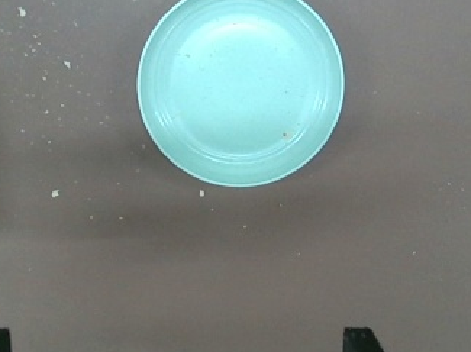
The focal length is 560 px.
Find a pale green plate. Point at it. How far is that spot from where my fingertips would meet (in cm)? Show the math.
Where the fingertips would meet: pixel (179, 340), depth ≈ 16.4 cm
Pale green plate: pixel (239, 84), depth ≈ 55.5 cm
Forward = object depth - fingertip depth = 55.5 - 16.4 = 39.1 cm
Right of the fingertips ≈ 3.5 cm
Down from the fingertips ≈ -10.5 cm
Distance = √(forward² + right² + down²) = √(39.1² + 3.5² + (-10.5)²) = 40.6 cm
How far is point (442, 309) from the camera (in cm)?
61.0
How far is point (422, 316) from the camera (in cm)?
61.1
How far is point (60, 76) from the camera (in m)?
0.556
